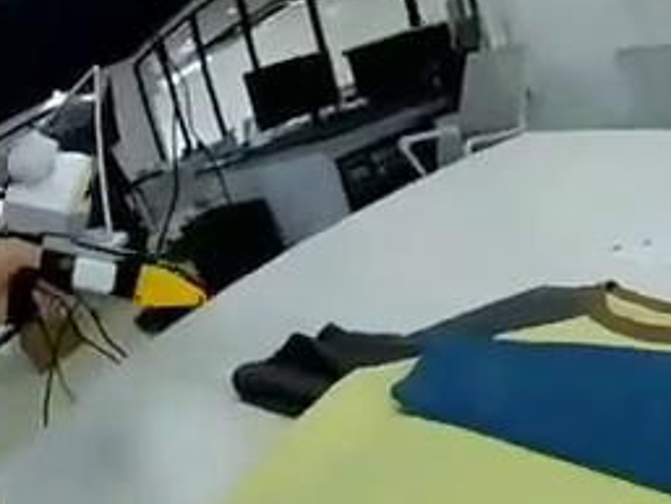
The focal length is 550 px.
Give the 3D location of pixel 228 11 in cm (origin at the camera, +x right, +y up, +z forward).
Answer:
(-119.5, 241.6, 511.8)

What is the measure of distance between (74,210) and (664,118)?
6.317ft

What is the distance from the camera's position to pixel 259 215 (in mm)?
2698

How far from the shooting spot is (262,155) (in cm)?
260.1

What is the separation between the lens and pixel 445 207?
781 mm

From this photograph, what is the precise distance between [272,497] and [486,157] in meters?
0.84

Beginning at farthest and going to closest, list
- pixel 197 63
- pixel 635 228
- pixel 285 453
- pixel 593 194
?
pixel 197 63, pixel 593 194, pixel 635 228, pixel 285 453

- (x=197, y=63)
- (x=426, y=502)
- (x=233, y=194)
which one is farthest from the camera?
(x=197, y=63)

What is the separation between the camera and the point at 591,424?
0.892ft

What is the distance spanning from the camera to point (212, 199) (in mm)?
3234

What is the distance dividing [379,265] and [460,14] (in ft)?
7.47

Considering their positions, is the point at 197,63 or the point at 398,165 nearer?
the point at 398,165

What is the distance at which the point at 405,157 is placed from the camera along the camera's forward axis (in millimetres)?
2470

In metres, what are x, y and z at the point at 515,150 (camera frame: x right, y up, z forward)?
(0.336, 0.207, 1.023)

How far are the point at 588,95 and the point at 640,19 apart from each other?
1.543 ft

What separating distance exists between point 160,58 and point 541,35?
4993 mm

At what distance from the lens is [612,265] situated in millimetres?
455

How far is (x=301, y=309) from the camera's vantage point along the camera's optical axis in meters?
0.60

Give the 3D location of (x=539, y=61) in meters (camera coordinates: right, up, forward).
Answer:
(0.918, 0.979, 2.479)

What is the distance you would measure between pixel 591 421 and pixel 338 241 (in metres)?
0.55

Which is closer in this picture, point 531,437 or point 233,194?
point 531,437

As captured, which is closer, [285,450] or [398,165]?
[285,450]

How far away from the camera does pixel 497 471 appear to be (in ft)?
0.89
